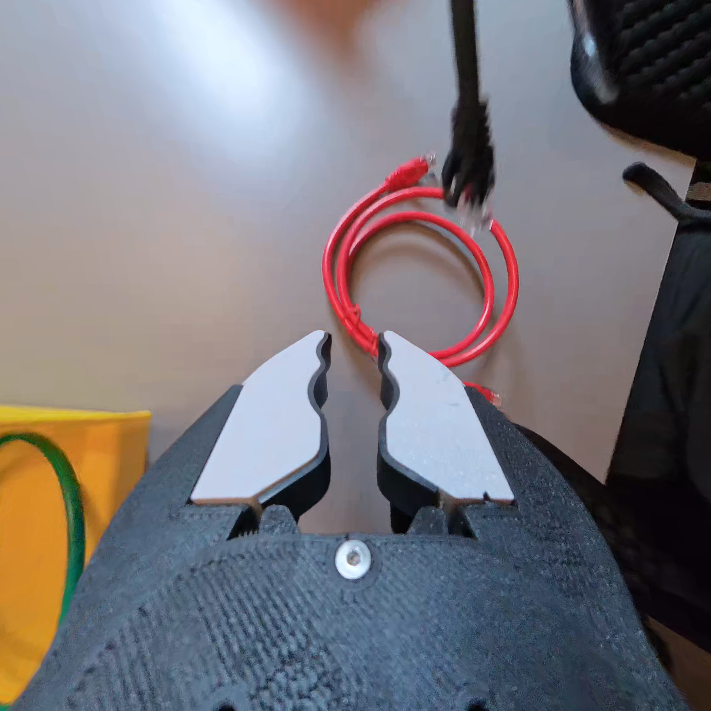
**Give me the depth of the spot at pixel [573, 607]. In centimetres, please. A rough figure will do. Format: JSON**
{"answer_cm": 5}

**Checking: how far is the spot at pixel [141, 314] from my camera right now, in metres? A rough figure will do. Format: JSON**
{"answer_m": 0.19}

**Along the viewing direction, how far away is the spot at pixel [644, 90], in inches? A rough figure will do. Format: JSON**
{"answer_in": 9}

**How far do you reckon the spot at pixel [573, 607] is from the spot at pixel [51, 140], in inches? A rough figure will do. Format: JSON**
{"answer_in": 13}

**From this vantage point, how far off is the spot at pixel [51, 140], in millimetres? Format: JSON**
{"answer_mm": 191}

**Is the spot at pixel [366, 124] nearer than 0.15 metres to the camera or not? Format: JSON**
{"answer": false}

